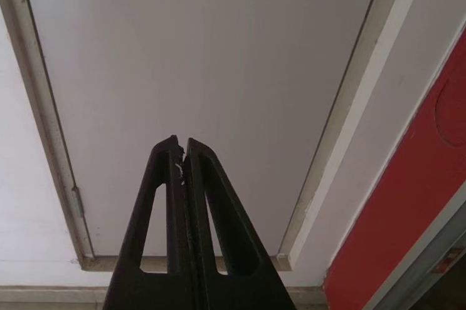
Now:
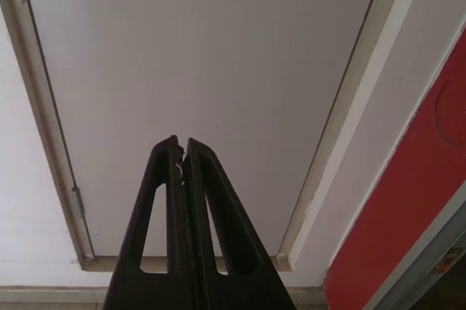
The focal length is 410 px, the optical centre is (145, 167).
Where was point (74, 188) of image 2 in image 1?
[74, 187]
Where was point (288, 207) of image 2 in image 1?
[288, 207]
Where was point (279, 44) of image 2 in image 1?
[279, 43]
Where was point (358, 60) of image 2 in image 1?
[358, 60]
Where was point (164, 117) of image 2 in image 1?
[164, 117]
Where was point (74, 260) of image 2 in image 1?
[74, 260]
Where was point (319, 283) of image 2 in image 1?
[319, 283]
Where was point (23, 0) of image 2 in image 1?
out of view
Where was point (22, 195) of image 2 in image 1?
[21, 194]
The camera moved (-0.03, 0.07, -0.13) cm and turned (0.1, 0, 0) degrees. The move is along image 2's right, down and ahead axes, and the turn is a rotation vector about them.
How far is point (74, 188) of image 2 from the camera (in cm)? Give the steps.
Match in image 1: (74, 187)
Lens distortion: small
Corrected for the turn = (74, 187) rotated by (-0.1, 0, 0) degrees = (74, 188)
Disparity in x = 74 − 74 = 0 px, too small to triangulate
Depth by eye ≈ 91.0 cm
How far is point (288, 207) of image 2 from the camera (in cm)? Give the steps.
Match in image 1: (288, 207)
Lens distortion: small
Corrected for the turn = (288, 207) rotated by (-0.1, 0, 0) degrees = (288, 208)
Disparity in y = 208 − 207 = 1 px, too small to triangulate
Depth by eye ≈ 94.2 cm
